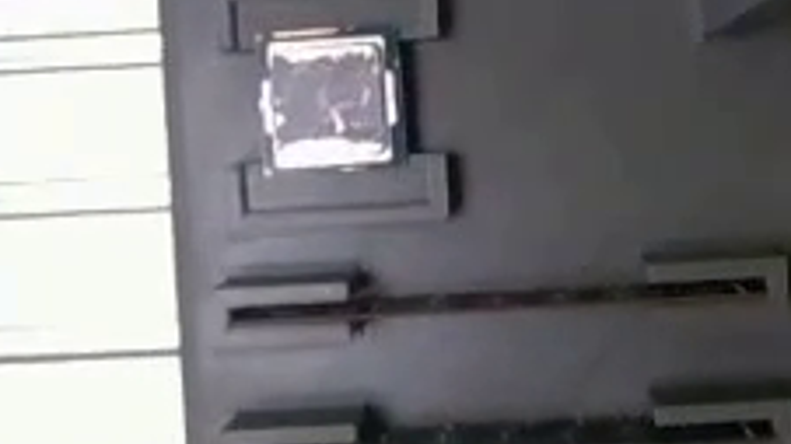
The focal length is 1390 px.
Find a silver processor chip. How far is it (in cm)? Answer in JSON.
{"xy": [330, 82], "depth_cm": 35.3}
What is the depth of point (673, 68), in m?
0.364
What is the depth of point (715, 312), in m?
0.364
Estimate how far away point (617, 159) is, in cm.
36.5
